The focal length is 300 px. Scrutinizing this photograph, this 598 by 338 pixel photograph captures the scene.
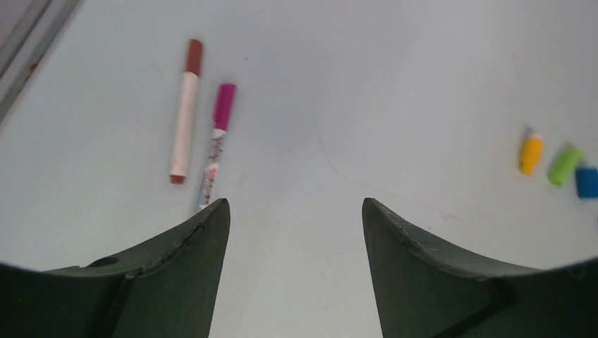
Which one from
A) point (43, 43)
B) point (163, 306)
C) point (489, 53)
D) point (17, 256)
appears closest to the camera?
point (163, 306)

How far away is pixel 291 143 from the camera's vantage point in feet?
0.870

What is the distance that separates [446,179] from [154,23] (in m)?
0.297

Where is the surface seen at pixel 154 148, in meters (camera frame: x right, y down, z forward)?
(-0.121, -0.017, 0.249)

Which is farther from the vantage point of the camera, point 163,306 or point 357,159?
point 357,159

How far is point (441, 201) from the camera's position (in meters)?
0.278

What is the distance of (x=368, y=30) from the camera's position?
11.40 inches

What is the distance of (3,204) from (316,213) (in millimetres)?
242

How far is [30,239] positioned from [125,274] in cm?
23.9

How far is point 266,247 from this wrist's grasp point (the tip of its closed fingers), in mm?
116

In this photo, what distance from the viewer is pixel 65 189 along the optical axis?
236 millimetres

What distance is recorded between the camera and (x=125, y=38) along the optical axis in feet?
0.843

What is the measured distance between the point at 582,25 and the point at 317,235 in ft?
1.193

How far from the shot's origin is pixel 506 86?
11.90 inches

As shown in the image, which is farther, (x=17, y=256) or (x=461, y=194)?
(x=461, y=194)

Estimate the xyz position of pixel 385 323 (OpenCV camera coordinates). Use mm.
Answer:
(31, 57, 111)

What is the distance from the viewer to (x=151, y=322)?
2.76 inches

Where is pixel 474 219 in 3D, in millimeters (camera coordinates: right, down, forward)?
(161, 46, 280)

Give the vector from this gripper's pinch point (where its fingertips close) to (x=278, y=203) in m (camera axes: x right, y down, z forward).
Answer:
(-0.017, 0.011, 0.108)

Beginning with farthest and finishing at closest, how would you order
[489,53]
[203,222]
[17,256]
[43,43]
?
1. [489,53]
2. [43,43]
3. [17,256]
4. [203,222]

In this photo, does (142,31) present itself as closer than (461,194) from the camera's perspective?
Yes

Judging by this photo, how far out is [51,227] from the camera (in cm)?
23.1

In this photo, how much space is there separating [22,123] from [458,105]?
0.378m

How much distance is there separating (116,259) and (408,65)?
0.947 ft

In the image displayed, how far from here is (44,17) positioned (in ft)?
0.876

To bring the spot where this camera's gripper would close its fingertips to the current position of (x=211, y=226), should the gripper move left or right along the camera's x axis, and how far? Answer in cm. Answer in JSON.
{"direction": "left", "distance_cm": 3.2}

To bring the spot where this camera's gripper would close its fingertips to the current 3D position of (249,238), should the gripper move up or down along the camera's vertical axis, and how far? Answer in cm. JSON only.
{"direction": "down", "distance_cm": 3.9}
